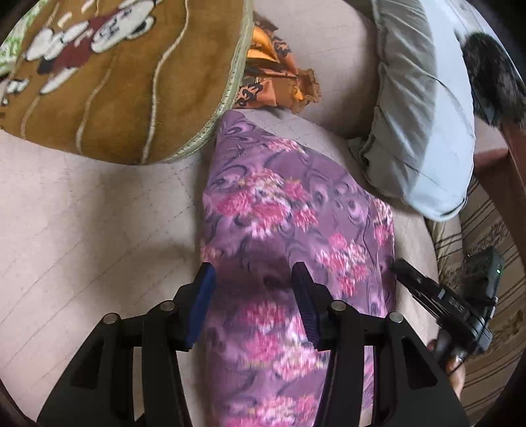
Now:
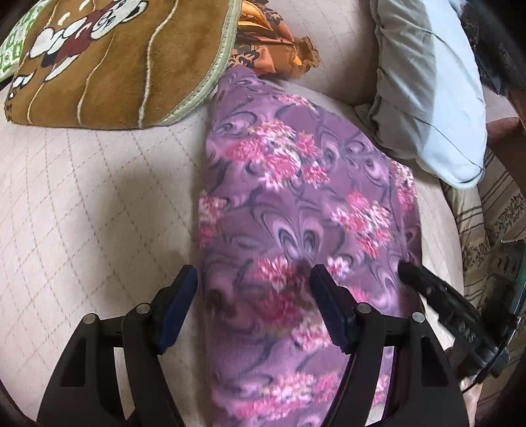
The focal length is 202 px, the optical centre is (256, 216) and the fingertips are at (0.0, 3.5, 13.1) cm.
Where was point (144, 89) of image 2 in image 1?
[149, 127]
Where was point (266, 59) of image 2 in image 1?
[268, 92]
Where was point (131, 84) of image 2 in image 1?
[135, 118]
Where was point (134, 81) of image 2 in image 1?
[139, 116]
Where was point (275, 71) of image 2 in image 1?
[276, 105]
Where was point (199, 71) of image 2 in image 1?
[205, 110]
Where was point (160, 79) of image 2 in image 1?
[166, 116]
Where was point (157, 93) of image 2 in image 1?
[162, 131]
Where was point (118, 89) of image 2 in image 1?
[121, 122]
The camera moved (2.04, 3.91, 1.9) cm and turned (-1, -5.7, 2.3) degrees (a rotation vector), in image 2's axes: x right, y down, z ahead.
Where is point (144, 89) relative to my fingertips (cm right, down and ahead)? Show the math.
In image 1: (149, 127)
Lens distortion: too large to triangulate
Estimated depth ≈ 14.1 cm
Right of the camera ≈ -10.6 cm
Down from the camera ≈ -12.1 cm
From the fingertips = (right, down, depth) - fingertips = (-10.6, -12.1, 14.1) - (0.0, 3.5, 13.1) = (-10.6, -15.6, 1.0) cm
Between the fingers? no
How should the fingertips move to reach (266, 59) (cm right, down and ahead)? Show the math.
In image 1: (268, 92)
Lens distortion: too large to triangulate
Estimated depth ≈ 20.6 cm
Right of the camera ≈ 1.3 cm
Down from the camera ≈ -20.9 cm
From the fingertips = (right, down, depth) - fingertips = (1.3, -20.9, 20.6) - (0.0, 3.5, 13.1) = (1.3, -24.4, 7.5) cm
Between the fingers? no
